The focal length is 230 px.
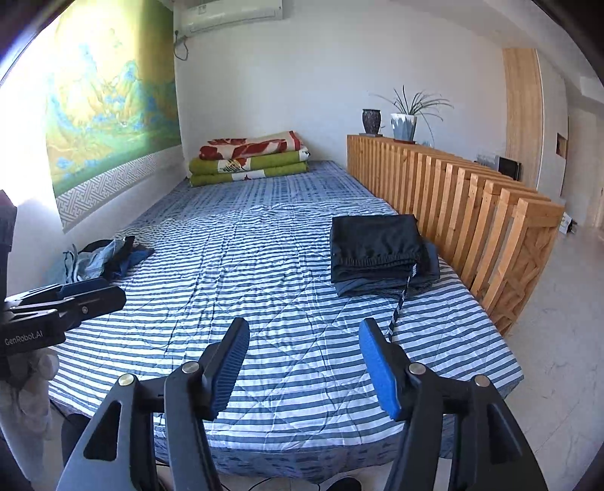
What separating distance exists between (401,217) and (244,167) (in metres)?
1.228

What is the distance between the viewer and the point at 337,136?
178.4cm

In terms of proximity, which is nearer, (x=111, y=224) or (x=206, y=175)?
(x=111, y=224)

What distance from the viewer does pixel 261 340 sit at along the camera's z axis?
41.4cm

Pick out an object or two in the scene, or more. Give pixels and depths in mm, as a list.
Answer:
- bed [245,272]: 597 mm
- railing [472,212]: 452 mm

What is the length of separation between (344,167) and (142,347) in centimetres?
196.7

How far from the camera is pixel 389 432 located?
0.800ft

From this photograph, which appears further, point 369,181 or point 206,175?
point 206,175

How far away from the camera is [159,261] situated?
2.241 ft

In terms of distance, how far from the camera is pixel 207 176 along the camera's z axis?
149.8 centimetres

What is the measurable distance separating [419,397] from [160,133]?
189.7 cm

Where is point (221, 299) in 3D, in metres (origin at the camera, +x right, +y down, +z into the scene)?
(-0.190, 0.089, 0.517)

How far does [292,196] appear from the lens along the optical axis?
111.6 centimetres

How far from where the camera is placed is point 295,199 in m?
1.077

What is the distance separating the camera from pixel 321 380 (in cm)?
33.7

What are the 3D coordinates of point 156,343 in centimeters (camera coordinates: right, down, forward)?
(-31.7, 17.7, 40.8)

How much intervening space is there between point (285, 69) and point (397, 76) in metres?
0.992

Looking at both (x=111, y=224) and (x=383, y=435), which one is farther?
(x=111, y=224)
